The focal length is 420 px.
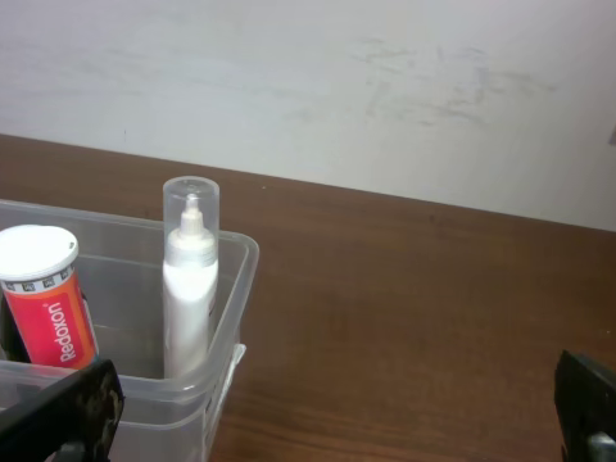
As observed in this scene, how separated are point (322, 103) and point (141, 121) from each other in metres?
0.27

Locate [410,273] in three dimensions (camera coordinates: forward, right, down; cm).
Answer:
(45.2, 11.2, 4.7)

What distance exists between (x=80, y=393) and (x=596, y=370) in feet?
0.32

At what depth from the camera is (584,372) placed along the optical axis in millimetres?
79

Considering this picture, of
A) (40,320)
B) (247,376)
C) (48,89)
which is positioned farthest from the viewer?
(48,89)

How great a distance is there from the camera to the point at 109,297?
0.31 meters

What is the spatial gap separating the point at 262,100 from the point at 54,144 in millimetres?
343

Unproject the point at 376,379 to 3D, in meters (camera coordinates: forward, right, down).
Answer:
(0.319, 0.053, 0.114)

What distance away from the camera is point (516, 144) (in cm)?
56.9

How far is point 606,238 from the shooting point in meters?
0.59

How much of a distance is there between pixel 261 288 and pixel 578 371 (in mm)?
337

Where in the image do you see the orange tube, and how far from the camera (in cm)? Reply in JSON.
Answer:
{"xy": [44, 322], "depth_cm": 18.8}

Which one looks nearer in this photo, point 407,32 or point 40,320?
point 40,320

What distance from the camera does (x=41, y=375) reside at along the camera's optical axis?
7.07 inches

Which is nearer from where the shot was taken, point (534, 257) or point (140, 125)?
point (534, 257)

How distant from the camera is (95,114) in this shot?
625 millimetres

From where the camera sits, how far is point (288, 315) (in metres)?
0.37

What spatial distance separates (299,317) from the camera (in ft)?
1.22
